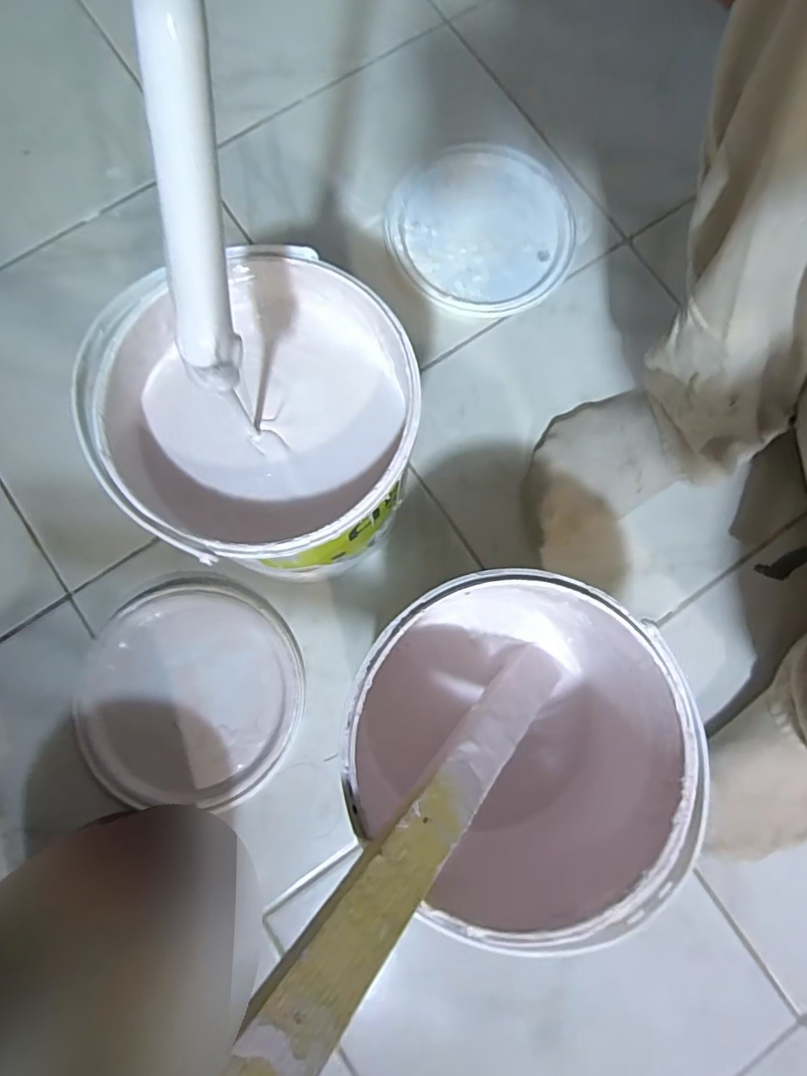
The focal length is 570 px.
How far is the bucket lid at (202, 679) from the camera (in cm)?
45.5
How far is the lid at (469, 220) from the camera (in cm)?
52.8
